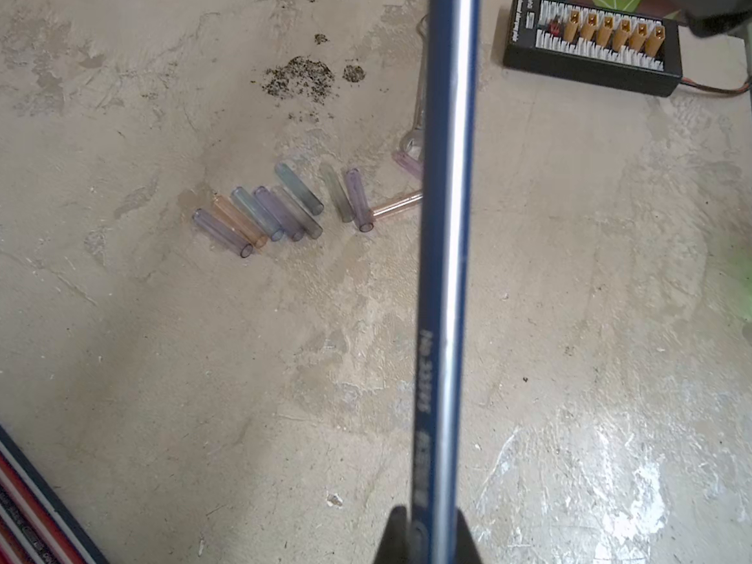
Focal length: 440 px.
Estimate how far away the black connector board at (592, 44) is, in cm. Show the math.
True span ≈ 14.3 cm
Edge pixels: (508, 28), (681, 61)
Apparent span = √((681 − 508)² + (61 − 28)²) = 176 px
Distance from the camera = focal length × true span / apparent span = 440 × 14.3 / 176 = 35.8 cm
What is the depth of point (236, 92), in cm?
35.0
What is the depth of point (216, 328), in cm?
27.4
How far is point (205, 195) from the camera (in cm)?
31.0
